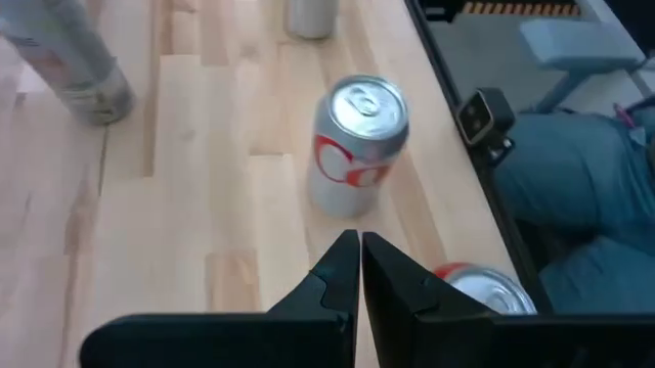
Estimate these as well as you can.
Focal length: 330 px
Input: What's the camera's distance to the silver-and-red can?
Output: Close to 20.6 centimetres.
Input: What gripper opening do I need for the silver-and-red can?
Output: Around 6.0 centimetres across.
